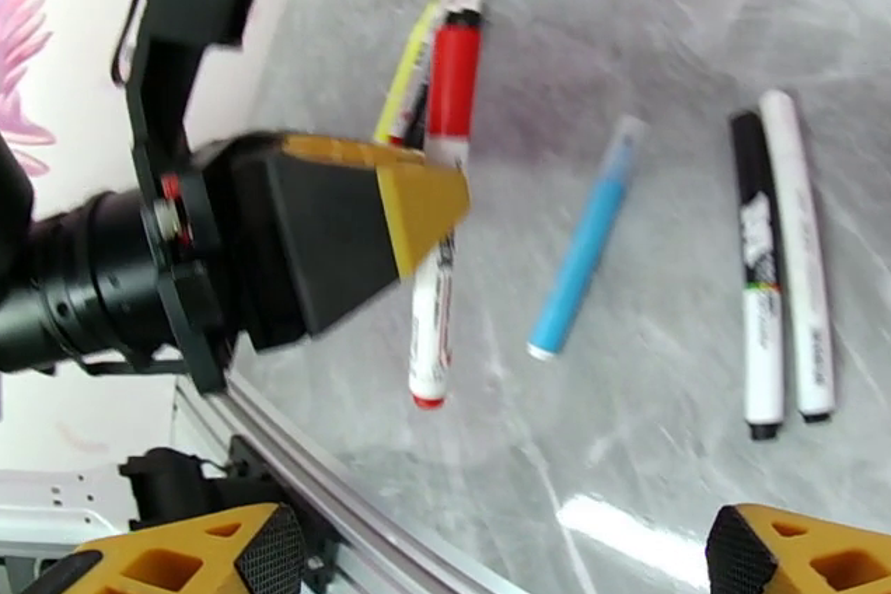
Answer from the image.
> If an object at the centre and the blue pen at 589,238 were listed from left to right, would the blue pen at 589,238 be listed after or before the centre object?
After.
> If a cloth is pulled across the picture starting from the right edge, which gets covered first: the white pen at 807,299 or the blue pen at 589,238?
The white pen.
